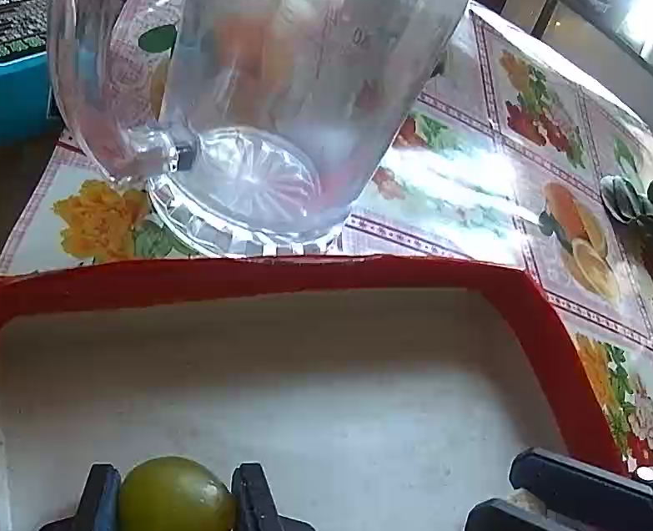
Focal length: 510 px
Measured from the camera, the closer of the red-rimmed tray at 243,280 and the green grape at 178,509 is the green grape.
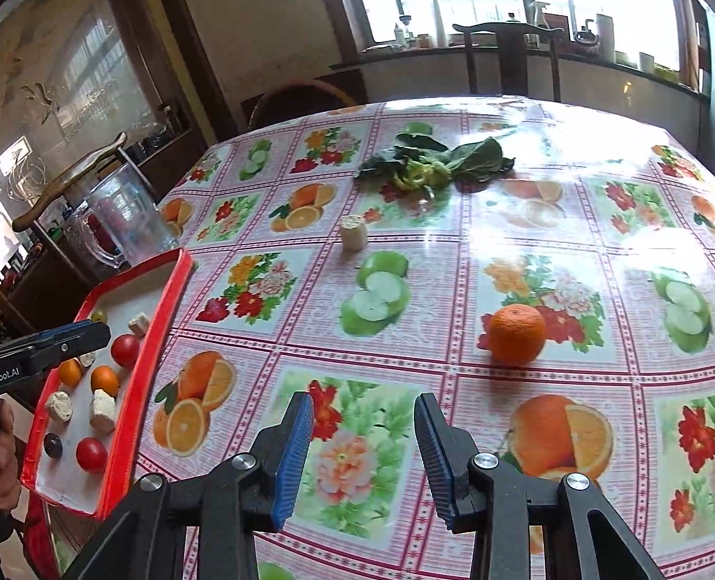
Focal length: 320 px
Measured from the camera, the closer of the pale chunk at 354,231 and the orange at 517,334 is the orange.
